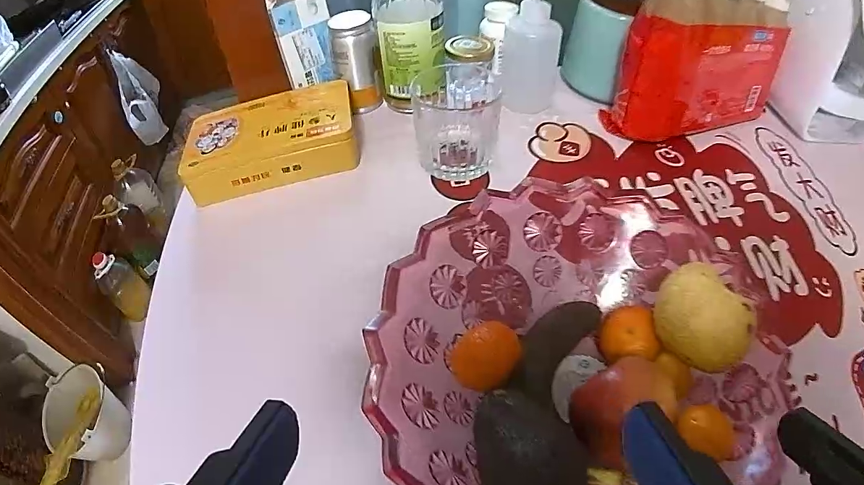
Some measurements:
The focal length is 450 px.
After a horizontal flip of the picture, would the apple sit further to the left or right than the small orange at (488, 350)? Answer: left
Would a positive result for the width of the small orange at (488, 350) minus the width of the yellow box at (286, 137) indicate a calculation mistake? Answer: yes
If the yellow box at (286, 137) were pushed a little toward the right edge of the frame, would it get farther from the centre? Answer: no
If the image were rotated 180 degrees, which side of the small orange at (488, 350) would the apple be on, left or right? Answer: left
